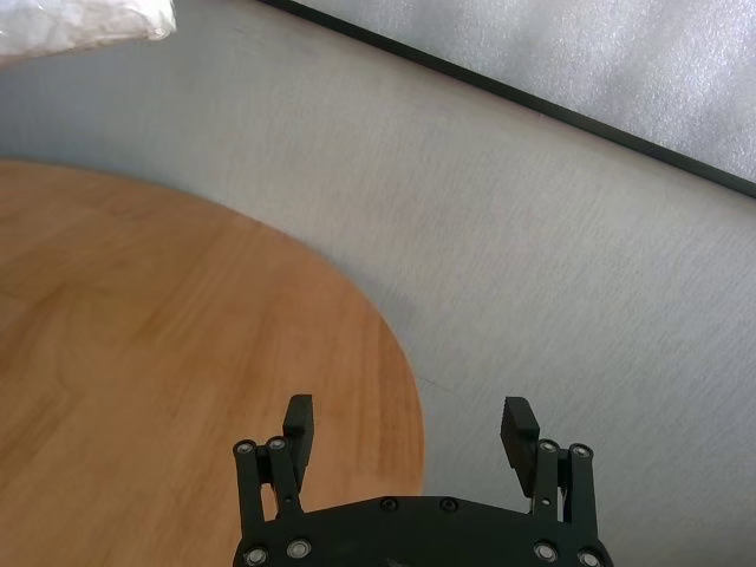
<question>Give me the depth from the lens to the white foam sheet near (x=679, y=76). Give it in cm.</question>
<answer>40.4 cm.</answer>
